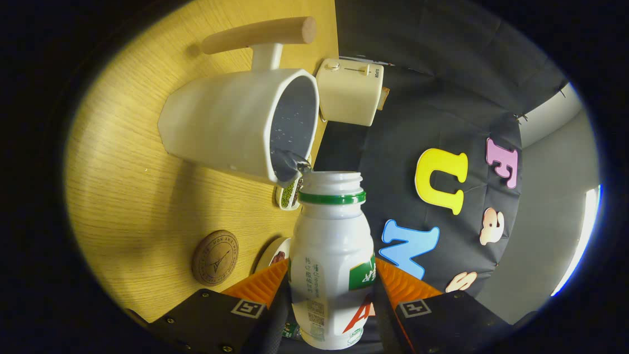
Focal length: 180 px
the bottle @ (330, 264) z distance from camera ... 8.4cm
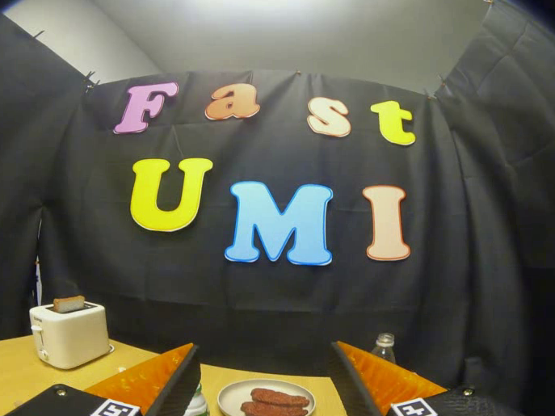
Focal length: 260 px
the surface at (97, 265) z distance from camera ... 74.1cm
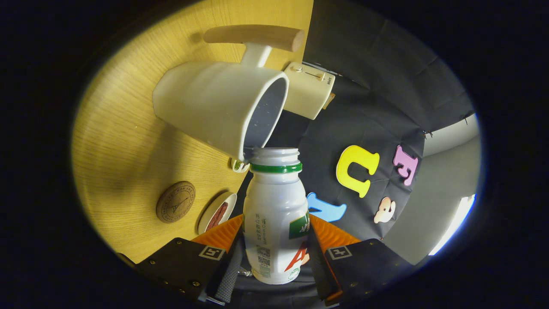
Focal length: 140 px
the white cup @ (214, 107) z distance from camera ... 6.3cm
